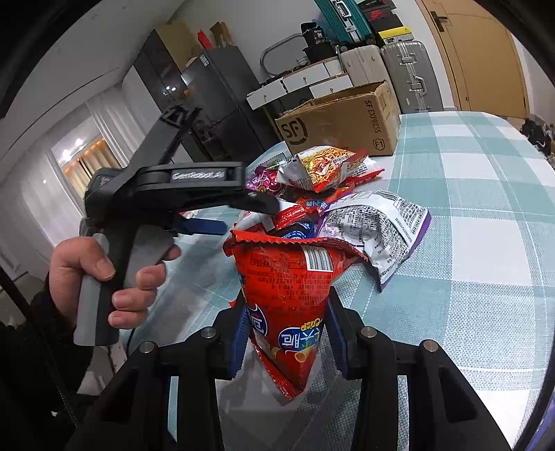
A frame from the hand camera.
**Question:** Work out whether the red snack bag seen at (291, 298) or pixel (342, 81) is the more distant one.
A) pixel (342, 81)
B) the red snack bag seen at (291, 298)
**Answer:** A

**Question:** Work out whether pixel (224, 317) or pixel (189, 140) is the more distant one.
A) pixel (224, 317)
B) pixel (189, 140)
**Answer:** B

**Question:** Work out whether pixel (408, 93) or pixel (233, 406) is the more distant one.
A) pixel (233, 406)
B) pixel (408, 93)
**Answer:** B

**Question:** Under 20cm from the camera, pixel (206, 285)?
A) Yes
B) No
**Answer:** B

